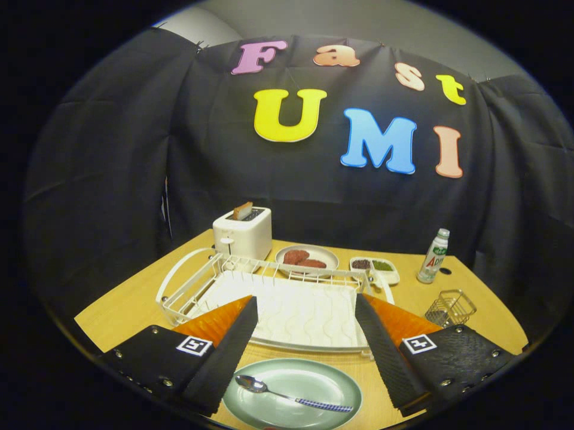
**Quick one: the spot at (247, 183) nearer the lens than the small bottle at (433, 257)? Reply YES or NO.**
NO.

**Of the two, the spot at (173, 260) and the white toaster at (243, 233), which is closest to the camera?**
The white toaster at (243, 233).

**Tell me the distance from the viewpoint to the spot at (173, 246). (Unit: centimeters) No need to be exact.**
About 98 centimeters.

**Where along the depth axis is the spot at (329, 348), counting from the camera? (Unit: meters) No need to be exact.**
About 0.26 meters.

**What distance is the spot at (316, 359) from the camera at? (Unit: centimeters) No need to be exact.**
About 25 centimeters.

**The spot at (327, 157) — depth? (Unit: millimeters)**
About 784 millimeters.

